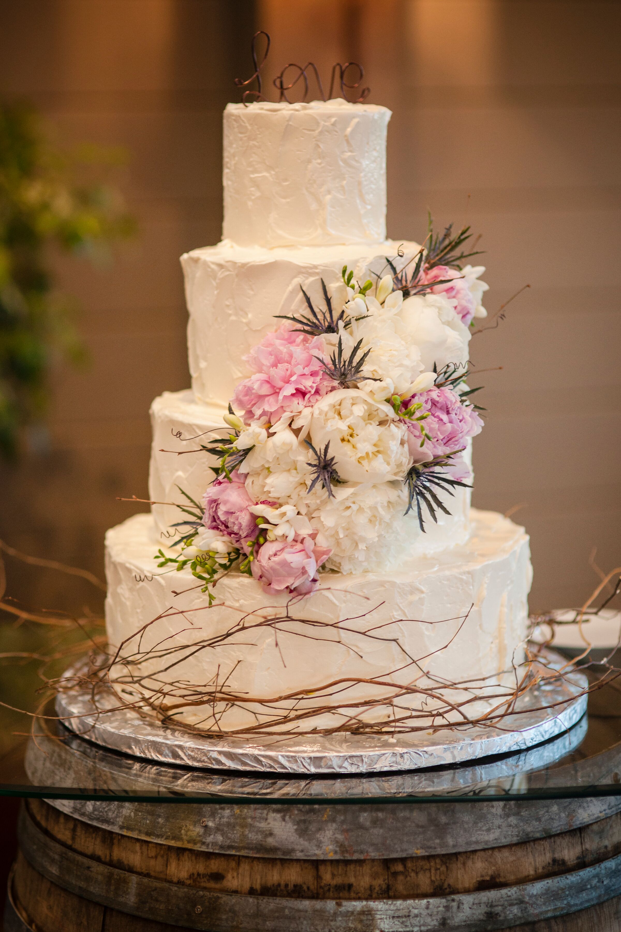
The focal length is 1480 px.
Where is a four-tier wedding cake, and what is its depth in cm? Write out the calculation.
Location: (316, 463)
Endpoints: (316, 729), (320, 104)
Span in the image = sqrt((320 - 316)**2 + (729 - 104)**2) = 625 px
True span ~ 54.4 cm
Depth = focal length * true span / span in the image = 1480 * 54.4 / 625 = 128.8 cm
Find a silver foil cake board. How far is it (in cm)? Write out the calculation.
Location: (324, 750)
Endpoints: (74, 732), (581, 717)
Span in the image = sqrt((581 - 74)**2 + (732 - 717)**2) = 507 px
True span ~ 42.8 cm
Depth = focal length * true span / span in the image = 1480 * 42.8 / 507 = 124.9 cm
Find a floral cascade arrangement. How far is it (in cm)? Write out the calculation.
Location: (342, 426)
Endpoints: (210, 602), (476, 253)
Span in the image = sqrt((476 - 210)**2 + (602 - 253)**2) = 439 px
True span ~ 37.0 cm
Depth = focal length * true span / span in the image = 1480 * 37.0 / 439 = 124.7 cm
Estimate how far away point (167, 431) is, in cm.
136.2
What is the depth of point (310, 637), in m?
1.26
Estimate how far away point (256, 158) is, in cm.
133.8
